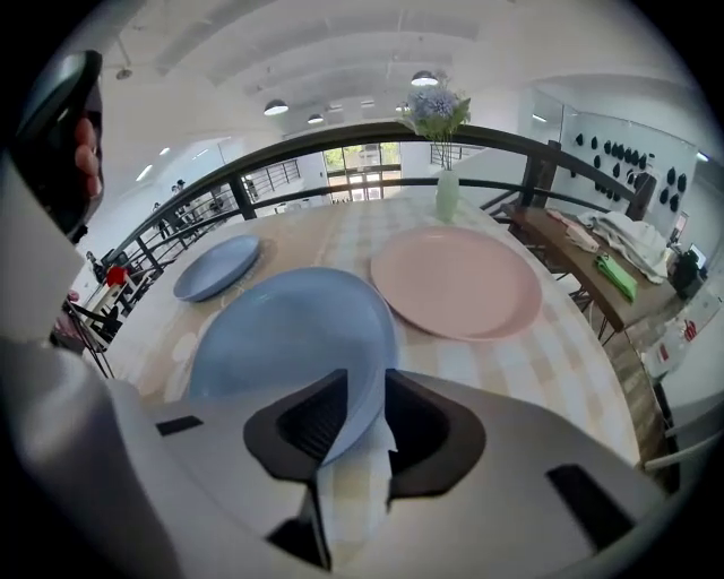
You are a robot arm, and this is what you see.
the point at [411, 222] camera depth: 16.1 in
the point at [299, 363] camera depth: 6.3 in
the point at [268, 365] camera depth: 6.3 in
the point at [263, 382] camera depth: 5.9 in
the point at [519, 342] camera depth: 6.3 in
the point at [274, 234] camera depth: 18.3 in
